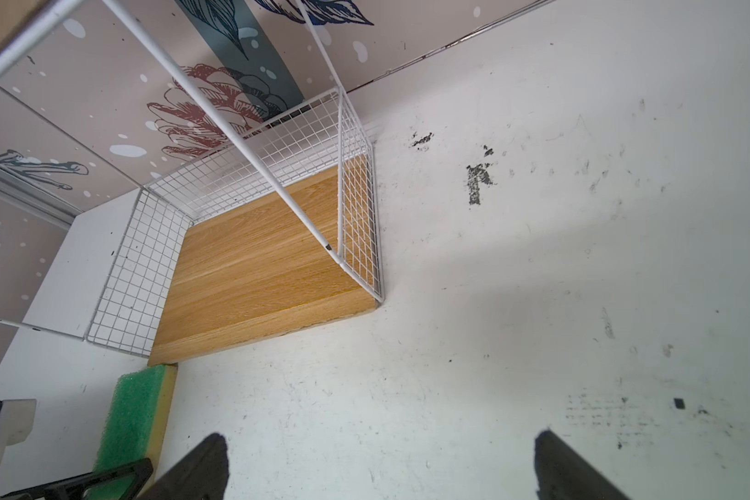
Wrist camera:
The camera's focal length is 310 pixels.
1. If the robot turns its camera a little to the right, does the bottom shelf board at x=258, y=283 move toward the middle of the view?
no
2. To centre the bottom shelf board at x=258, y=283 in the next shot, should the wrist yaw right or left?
left
